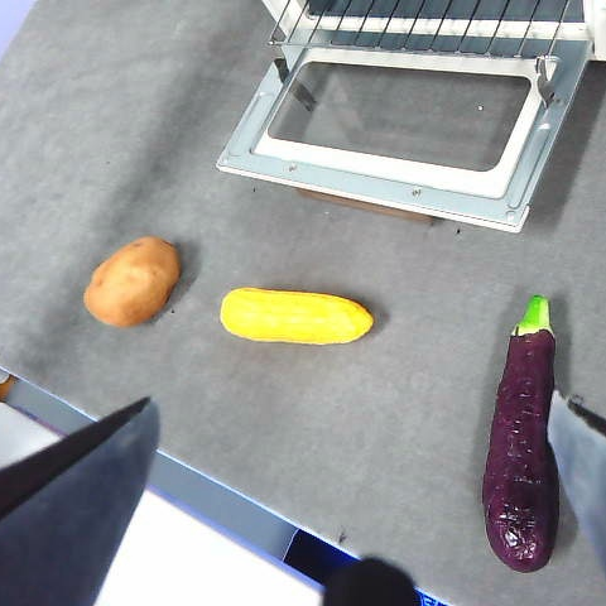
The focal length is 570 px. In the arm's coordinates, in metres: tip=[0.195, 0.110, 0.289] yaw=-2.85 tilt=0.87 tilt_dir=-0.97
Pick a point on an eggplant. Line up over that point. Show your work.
Eggplant: pixel (524, 457)
Where the gripper would land: (496, 513)
Offset right in the picture ≈ 0.020 m
Offset up in the picture ≈ 0.032 m
Picture right, in the arm's axes = (cos(yaw), sin(yaw)) = (cos(-2.85), sin(-2.85)) = (-0.958, -0.287)
Picture up, in the arm's axes = (-sin(yaw), cos(yaw)) = (0.287, -0.958)
Move = offset right · picture right + offset up · picture up = 0.020 · (-0.958, -0.287) + 0.032 · (0.287, -0.958) = (-0.010, -0.036) m
Target = tip + move = (0.195, 0.110) + (-0.010, -0.036) = (0.185, 0.074) m
Length of the move = √((-0.010)² + (-0.036)²) = 0.037 m
Lined up before moving (within 0.02 m)? 0.037 ≥ 0.02, so no
